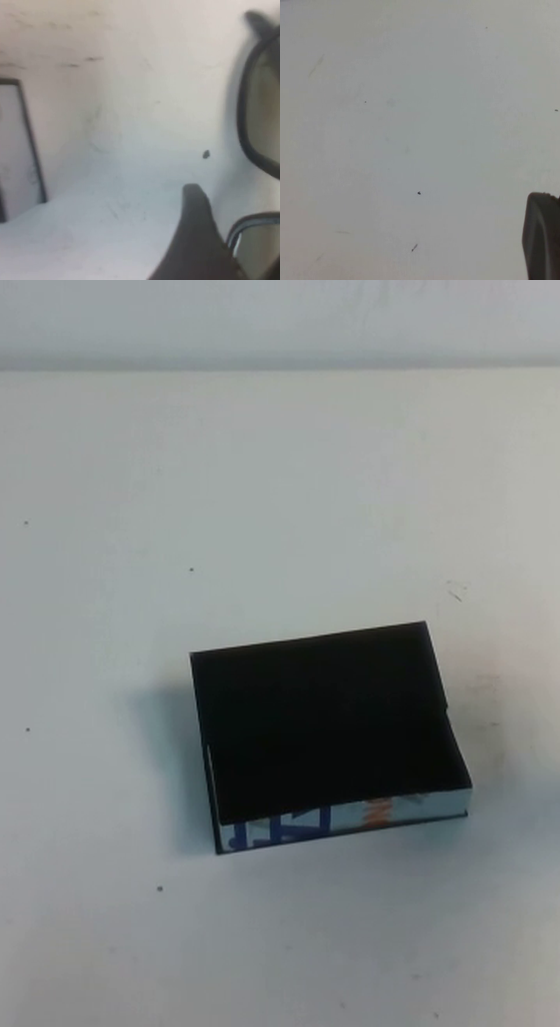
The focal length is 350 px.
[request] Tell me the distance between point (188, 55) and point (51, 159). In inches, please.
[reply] 3.4in
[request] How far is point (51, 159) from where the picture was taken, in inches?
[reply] 7.1in
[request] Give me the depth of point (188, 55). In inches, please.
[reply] 6.0in
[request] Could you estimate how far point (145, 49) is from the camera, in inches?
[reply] 6.2in
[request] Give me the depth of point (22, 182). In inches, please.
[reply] 6.7in
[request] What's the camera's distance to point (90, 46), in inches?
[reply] 6.4in
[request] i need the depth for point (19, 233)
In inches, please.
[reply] 7.7in
